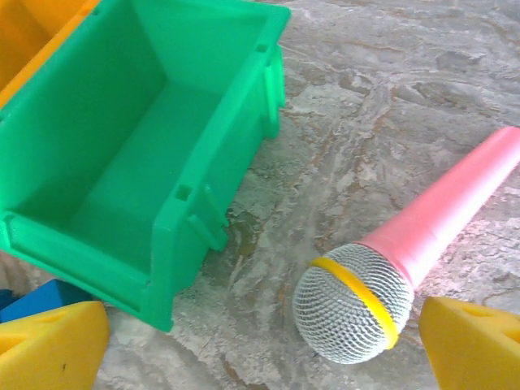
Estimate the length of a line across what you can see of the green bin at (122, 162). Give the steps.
Real size ≈ 13.1 cm
Edge pixels: (30, 77), (242, 177)
Size in pixels = √((242 - 30)² + (177 - 77)²) = 234 px
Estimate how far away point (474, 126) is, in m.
0.22
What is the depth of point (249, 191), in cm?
21.7
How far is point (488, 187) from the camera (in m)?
0.17
